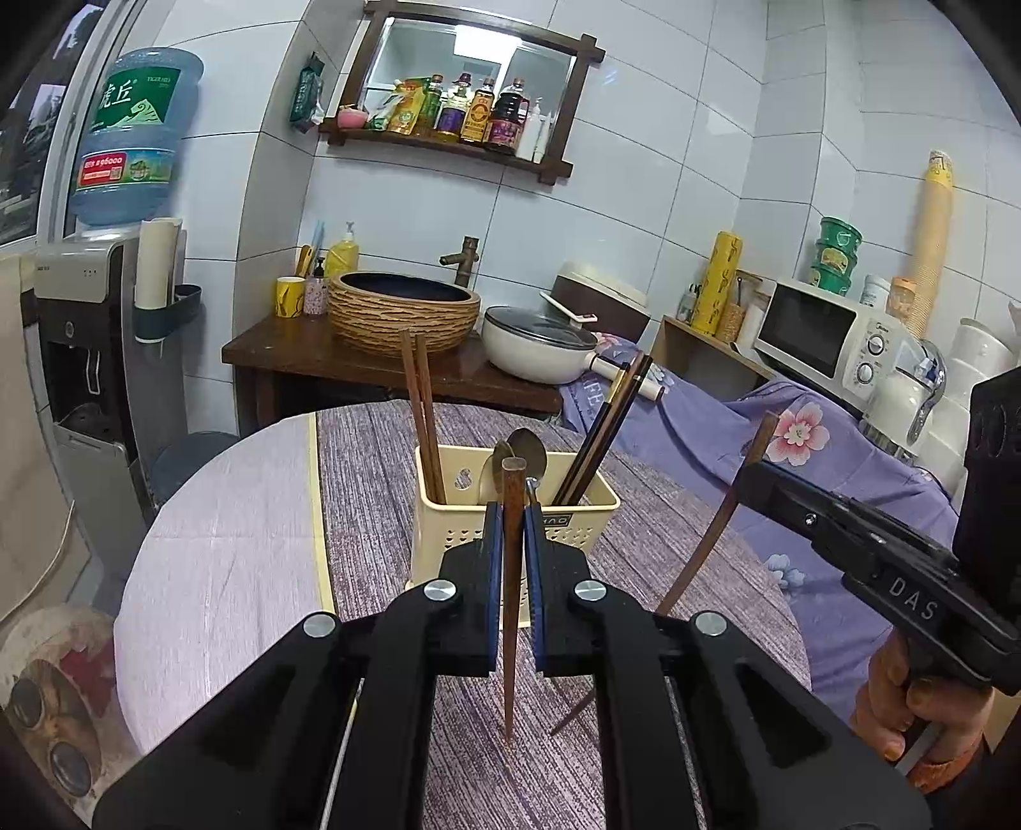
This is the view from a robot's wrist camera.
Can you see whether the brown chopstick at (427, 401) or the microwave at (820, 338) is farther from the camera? The microwave.
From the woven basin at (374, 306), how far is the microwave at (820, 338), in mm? 1086mm.
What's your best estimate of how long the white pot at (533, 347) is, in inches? 10.1in.
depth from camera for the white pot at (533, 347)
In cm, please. 83.7cm.
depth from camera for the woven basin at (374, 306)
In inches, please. 29.7in.
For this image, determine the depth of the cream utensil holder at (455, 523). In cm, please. 23.6cm.
